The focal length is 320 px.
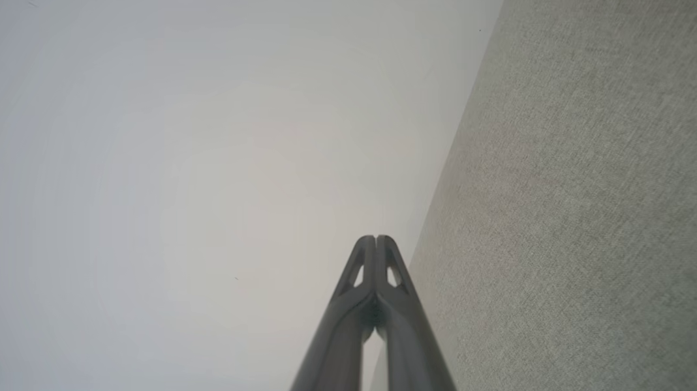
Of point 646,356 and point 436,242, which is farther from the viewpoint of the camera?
point 436,242

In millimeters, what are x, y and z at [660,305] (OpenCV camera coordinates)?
(125, 45, 117)

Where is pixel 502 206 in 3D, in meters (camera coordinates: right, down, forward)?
(0.115, 0.008, 0.233)

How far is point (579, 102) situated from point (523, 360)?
0.520ft

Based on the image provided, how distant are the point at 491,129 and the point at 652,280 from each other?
0.593 ft

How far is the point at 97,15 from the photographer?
42.5 centimetres

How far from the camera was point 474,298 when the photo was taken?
0.256 meters

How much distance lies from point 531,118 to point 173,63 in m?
0.469

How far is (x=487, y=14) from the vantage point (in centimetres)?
46.5

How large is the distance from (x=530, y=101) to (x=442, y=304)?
0.674 feet

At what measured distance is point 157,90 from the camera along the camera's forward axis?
18.76 inches

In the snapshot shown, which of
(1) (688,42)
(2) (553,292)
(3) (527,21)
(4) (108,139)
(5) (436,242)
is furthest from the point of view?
(4) (108,139)

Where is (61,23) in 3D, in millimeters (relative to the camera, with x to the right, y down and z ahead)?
(-379, -228, 424)

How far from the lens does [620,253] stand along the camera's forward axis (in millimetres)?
136

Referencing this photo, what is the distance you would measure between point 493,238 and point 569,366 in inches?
3.93

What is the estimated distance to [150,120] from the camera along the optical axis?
1.624 ft

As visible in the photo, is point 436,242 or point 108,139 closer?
point 436,242

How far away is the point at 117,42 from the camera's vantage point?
44.2 cm

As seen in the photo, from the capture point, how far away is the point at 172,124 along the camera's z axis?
502 mm

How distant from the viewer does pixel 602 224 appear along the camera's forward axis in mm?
148

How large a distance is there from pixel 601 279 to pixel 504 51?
216mm

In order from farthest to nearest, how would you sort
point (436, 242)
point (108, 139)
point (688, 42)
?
point (108, 139) → point (436, 242) → point (688, 42)
